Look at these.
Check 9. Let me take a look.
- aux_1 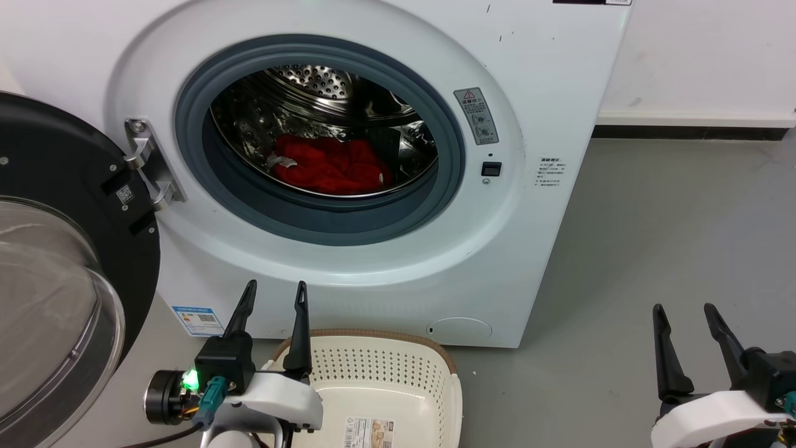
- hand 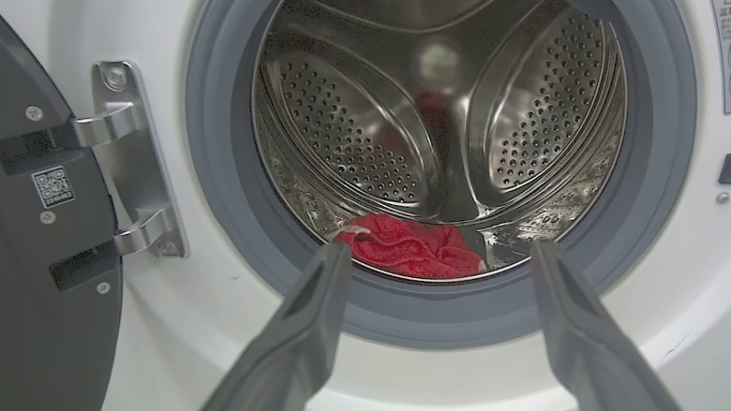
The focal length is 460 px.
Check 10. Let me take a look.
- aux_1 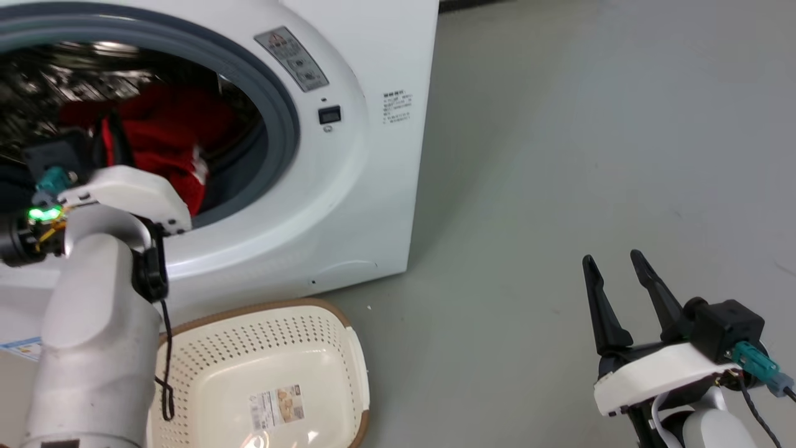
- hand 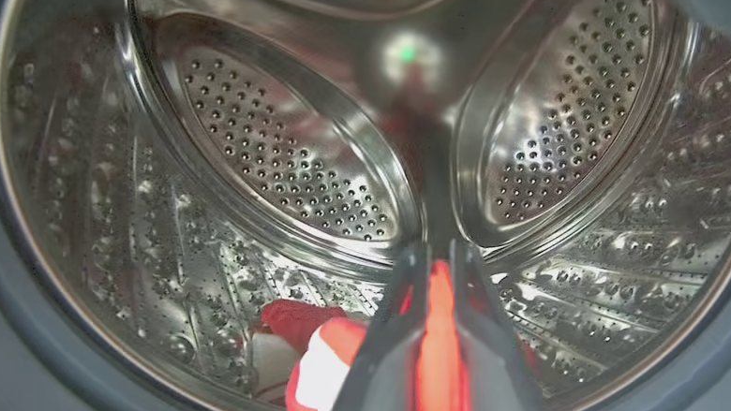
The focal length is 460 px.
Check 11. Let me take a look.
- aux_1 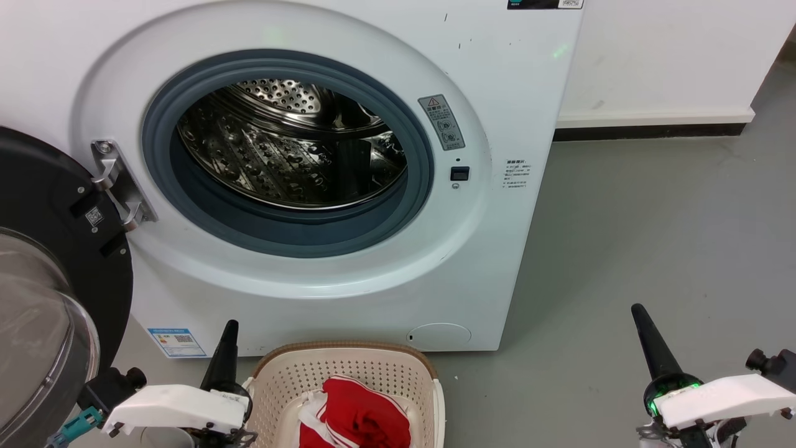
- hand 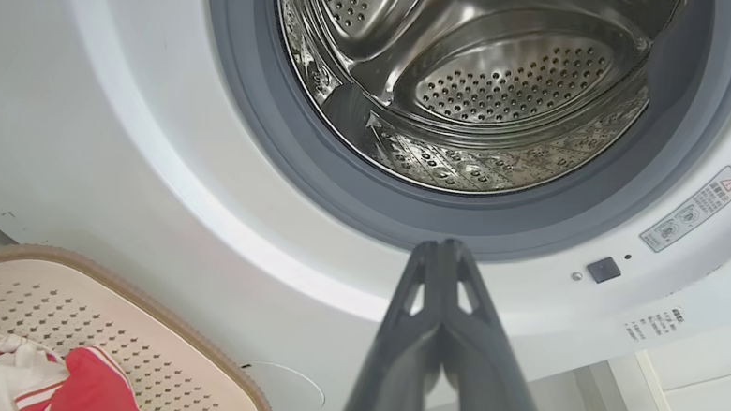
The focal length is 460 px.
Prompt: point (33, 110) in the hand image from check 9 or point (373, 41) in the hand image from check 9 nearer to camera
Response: point (33, 110) in the hand image from check 9

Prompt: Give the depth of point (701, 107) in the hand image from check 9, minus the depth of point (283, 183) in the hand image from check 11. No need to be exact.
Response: -121 millimeters

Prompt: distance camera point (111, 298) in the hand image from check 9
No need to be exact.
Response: 327 millimeters

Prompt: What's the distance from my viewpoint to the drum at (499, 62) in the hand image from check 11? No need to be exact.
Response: 724 millimeters

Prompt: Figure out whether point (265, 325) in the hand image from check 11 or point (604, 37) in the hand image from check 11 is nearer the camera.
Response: point (265, 325) in the hand image from check 11

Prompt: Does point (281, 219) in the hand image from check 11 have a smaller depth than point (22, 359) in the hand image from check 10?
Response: no

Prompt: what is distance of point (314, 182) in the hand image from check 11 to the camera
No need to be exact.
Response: 380 millimeters

